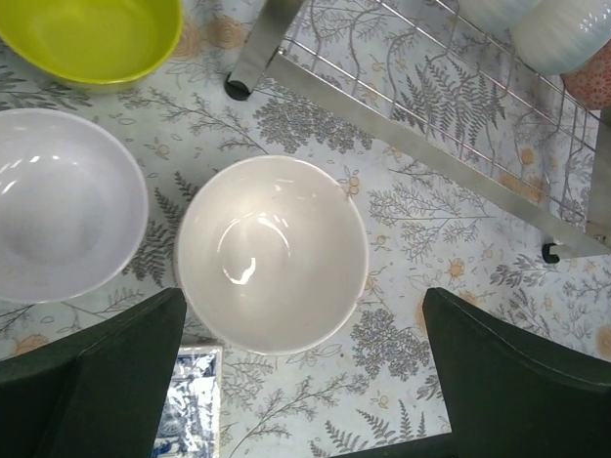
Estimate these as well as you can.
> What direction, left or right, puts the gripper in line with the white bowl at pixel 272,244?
Left.
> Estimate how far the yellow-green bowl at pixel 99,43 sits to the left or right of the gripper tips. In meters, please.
Left 0.150 m.
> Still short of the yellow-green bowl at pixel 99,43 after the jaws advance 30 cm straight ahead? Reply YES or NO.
NO.
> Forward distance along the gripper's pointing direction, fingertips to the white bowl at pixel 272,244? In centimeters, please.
11.7 cm.
